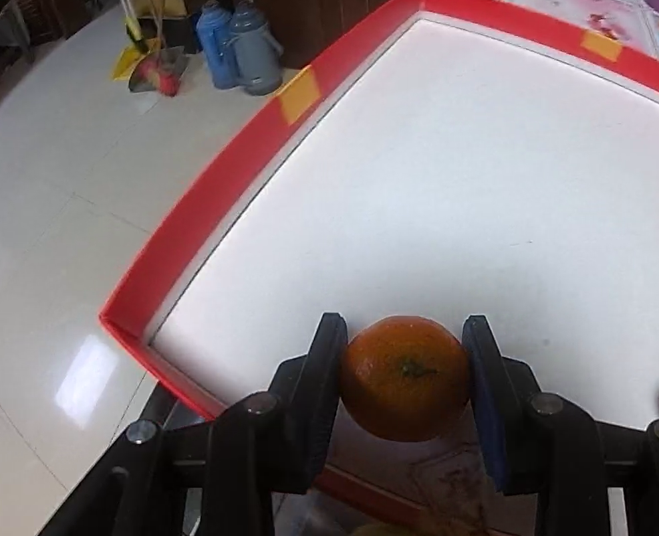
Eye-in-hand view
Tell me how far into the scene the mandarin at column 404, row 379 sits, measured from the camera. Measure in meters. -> 0.096 m
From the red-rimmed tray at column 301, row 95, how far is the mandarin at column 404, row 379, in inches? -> 5.2 in
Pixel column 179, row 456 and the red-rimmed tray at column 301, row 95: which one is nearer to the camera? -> Pixel column 179, row 456
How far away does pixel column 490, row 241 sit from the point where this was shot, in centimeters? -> 14.6 cm
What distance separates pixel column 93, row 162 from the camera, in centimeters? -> 147.8 cm
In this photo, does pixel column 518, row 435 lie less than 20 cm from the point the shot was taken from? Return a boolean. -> True
